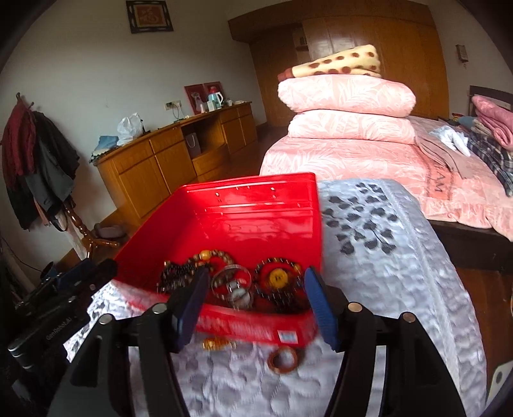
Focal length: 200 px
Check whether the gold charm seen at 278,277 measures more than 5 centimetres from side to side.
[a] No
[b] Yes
a
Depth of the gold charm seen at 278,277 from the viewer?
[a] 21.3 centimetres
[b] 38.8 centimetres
a
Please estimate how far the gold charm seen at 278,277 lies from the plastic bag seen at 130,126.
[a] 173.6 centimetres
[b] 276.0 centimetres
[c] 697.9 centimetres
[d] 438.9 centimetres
a
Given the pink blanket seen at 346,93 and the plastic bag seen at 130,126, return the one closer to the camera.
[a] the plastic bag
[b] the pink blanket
b
